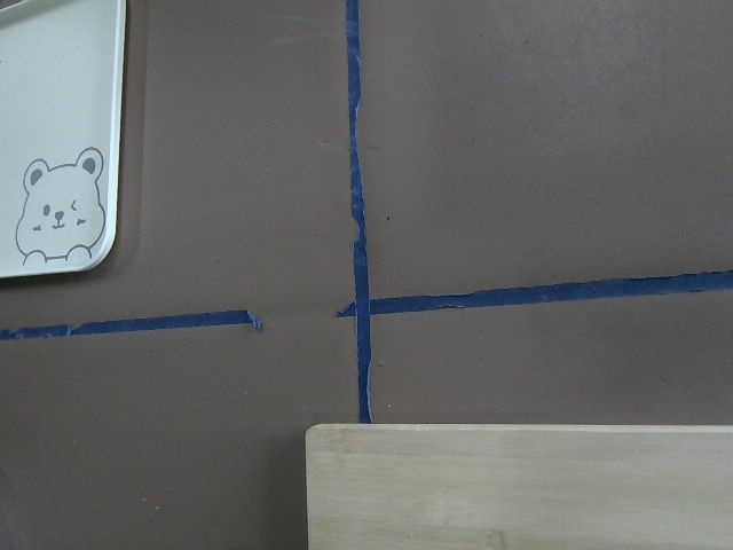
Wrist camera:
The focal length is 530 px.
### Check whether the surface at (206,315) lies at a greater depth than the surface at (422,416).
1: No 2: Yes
2

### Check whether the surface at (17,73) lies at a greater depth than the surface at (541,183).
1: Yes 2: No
1

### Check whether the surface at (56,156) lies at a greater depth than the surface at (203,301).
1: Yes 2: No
1

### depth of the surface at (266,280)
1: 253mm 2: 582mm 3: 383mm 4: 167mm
3

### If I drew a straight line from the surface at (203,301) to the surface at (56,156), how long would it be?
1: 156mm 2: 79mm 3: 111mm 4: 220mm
4

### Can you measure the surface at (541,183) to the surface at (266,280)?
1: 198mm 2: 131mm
1

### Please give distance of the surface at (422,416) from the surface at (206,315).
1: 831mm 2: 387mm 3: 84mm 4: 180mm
4

